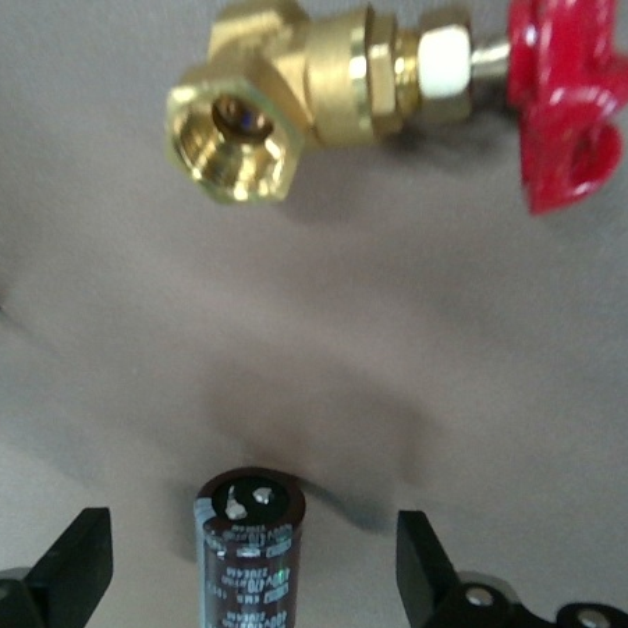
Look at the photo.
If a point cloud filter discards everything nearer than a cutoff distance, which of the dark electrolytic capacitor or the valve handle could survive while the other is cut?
the dark electrolytic capacitor
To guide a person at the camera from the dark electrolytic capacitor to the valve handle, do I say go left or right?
right
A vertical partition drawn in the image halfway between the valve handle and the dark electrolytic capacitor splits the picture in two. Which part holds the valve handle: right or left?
right
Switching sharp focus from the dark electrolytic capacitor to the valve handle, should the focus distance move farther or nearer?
nearer
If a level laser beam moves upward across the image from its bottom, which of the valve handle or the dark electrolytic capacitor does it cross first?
the dark electrolytic capacitor
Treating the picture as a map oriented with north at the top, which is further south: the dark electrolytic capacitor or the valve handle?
the dark electrolytic capacitor
